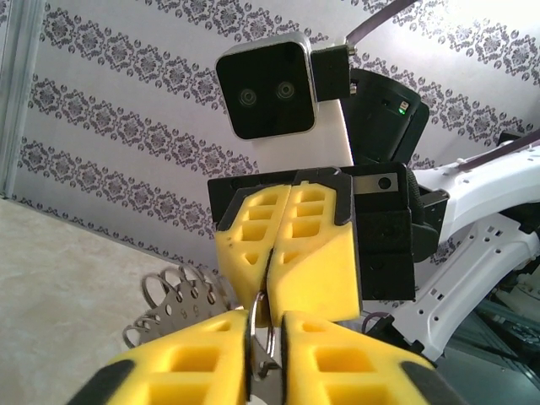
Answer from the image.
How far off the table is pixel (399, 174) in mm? 342
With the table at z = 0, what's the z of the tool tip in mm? 292
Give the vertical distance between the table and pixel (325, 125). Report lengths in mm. 350
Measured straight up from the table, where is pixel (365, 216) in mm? 317
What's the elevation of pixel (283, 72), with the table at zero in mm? 364
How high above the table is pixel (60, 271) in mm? 0
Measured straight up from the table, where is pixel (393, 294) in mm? 288
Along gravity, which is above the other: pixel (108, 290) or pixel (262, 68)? pixel (262, 68)
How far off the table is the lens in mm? 348
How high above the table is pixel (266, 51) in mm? 370
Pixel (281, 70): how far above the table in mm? 365
